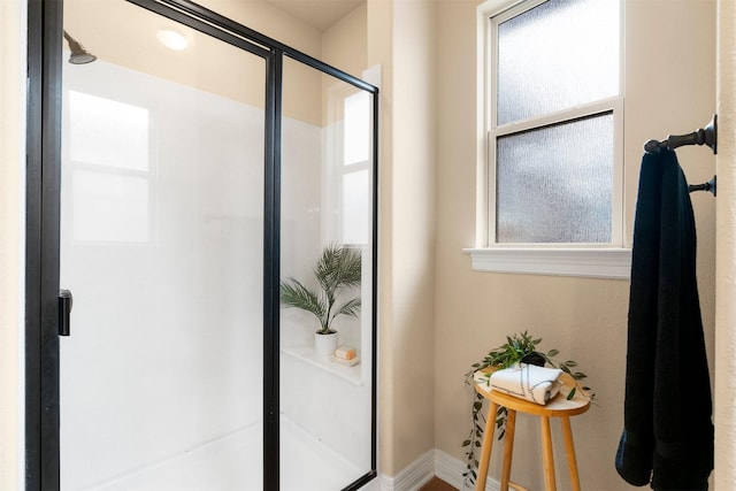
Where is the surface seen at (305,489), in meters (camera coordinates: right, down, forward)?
(-0.25, 0.97, 1.37)

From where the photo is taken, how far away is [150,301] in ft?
4.98

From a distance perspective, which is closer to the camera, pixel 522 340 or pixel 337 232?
pixel 522 340

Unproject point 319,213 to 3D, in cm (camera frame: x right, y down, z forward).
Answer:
(-21, -14, 148)

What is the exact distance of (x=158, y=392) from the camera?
1.54 m

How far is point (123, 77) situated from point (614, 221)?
1991mm

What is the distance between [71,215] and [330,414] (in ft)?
4.20

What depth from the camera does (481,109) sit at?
1558mm

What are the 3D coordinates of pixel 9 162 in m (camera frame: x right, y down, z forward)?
(-0.54, -0.12, 0.52)

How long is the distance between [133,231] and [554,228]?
5.75 feet

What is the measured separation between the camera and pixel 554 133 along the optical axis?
1.39m

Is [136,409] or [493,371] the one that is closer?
[493,371]

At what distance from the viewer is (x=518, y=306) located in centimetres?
141

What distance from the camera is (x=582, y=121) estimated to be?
4.32ft

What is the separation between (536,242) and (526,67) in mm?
757

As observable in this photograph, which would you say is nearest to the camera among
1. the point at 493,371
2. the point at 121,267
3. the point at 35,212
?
the point at 35,212

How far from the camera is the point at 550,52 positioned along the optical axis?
1.42 meters

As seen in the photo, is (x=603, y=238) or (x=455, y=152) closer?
(x=603, y=238)

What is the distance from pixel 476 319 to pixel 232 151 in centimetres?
134

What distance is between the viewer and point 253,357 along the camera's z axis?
146cm

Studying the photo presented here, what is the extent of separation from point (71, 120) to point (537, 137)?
1.80 m

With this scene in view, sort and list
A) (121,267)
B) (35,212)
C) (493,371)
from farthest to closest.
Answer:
(121,267), (493,371), (35,212)

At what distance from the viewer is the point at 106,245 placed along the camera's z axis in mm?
1371
